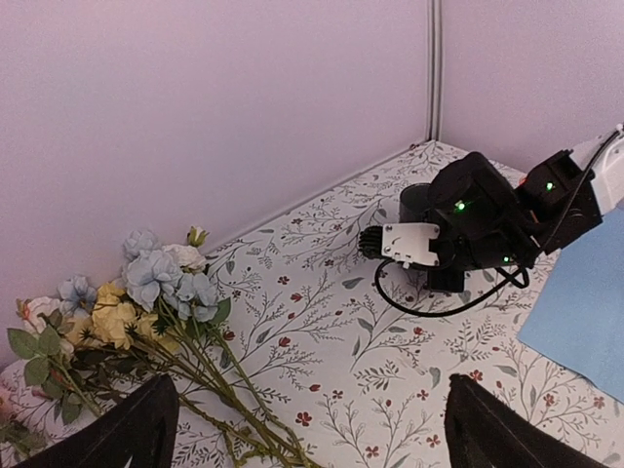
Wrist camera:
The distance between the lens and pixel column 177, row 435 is 294 millimeters.
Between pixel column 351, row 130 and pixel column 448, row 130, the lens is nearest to pixel column 351, row 130.
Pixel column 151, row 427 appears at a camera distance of 76 millimeters.
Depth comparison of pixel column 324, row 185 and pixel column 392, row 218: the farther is pixel column 324, row 185.
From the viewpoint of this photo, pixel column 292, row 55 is 514 millimeters away.
